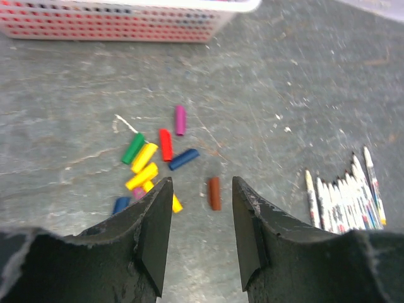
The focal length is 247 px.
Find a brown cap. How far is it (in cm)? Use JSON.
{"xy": [214, 193], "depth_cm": 31.0}
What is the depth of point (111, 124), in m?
0.308
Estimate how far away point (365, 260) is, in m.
0.032
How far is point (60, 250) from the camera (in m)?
0.039
